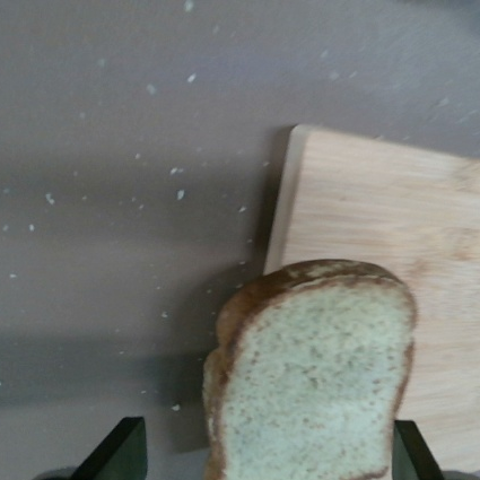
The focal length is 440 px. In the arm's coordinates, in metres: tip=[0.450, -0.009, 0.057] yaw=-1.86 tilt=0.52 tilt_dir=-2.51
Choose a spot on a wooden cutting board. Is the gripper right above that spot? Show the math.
Wooden cutting board: at (446, 249)
Going straight down, the gripper lands at: (245, 381)
Gap right in the picture ≈ 0.123 m
Gap up in the picture ≈ 0.036 m
Picture right, in the arm's axes = (cos(yaw), sin(yaw)) = (cos(-1.86), sin(-1.86)) = (-0.285, -0.958)
Picture up, in the arm's axes = (-sin(yaw), cos(yaw)) = (0.958, -0.285)
Move = gap right × picture right + gap up × picture up = 0.123 × (-0.285, -0.958) + 0.036 × (0.958, -0.285) = (-0.001, -0.128) m
Target = tip + move = (0.450, -0.009) + (-0.001, -0.128) = (0.449, -0.137) m
Distance to move = √((-0.001)² + (-0.128)²) = 0.128 m
Lined up (within 0.02 m)? 0.128 ≥ 0.02, so no
